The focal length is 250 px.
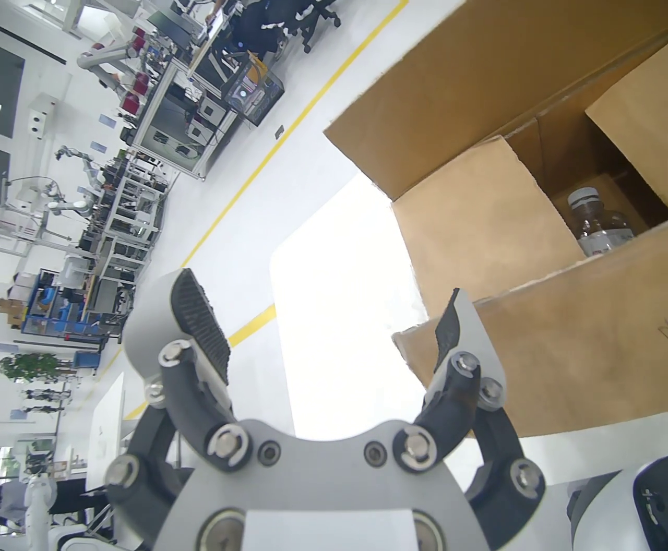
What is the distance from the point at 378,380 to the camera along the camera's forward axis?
0.415 metres

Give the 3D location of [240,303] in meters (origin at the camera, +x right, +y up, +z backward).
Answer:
(-0.664, -0.194, -1.942)

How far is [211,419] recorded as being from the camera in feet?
0.223

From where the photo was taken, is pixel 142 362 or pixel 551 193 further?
pixel 551 193

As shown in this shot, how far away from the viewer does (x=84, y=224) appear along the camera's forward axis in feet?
13.819

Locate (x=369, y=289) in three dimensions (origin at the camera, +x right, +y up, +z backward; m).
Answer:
(0.082, -0.020, -0.472)

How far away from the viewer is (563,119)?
0.213m

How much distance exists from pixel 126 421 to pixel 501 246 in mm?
1937

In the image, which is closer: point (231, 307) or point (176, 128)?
point (231, 307)

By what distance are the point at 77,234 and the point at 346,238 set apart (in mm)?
5941

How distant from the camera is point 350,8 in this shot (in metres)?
2.006

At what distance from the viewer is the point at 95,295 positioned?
13.542 ft

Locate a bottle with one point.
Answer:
(600, 224)

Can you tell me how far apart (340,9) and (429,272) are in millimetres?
3109

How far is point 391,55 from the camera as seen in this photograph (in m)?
1.518

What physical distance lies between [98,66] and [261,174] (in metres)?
2.347

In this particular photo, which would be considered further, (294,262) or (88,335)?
(88,335)

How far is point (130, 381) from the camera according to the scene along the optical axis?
3190 mm
